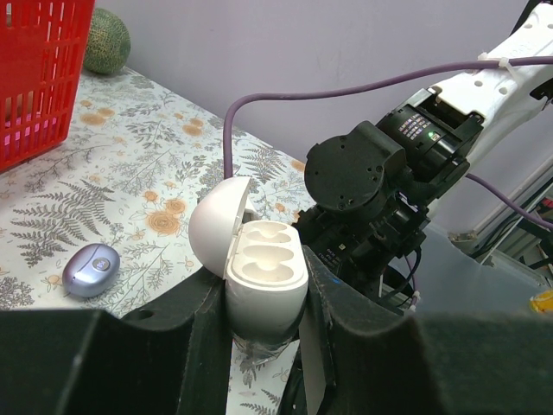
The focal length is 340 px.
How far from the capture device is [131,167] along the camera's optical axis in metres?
0.53

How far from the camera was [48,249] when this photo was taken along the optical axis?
0.38 meters

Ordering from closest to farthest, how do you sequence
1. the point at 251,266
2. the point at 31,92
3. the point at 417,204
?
1. the point at 251,266
2. the point at 417,204
3. the point at 31,92

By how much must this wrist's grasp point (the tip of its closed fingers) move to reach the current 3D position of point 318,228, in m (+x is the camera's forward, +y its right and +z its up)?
(0.162, 0.046, 0.002)

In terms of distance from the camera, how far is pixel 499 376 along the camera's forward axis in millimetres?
30

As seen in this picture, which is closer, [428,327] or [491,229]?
[428,327]

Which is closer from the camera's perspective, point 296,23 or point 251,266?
point 251,266

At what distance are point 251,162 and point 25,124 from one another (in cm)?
37.7

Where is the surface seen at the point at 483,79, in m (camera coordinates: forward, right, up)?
(0.310, 0.198, 0.121)

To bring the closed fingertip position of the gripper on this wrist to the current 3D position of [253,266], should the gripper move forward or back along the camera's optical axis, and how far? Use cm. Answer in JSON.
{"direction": "back", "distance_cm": 5.0}

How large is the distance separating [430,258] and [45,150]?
0.70 m

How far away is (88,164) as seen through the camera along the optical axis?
50.1cm

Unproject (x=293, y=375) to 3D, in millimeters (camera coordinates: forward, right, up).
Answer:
(64, 4, -31)

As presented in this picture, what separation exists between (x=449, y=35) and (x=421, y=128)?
1.459ft

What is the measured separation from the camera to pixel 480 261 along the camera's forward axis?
2.414 ft

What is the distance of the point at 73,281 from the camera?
0.34 metres

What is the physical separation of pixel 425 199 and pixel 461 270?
19.19 inches

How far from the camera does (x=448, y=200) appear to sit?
75.0cm

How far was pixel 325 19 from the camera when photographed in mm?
654

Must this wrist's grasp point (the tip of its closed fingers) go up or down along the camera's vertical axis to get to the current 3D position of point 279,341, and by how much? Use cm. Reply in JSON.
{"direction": "down", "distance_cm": 1.9}

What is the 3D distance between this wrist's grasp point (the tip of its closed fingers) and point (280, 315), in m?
0.06

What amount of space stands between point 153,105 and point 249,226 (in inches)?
26.20

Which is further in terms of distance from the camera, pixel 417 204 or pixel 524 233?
pixel 524 233

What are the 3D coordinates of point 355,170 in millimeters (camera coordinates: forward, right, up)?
(236, 60, 28)

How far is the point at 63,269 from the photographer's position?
366 mm

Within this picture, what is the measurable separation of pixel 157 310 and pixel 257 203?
0.51 meters

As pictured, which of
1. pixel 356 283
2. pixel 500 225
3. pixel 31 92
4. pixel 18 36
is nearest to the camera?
pixel 18 36
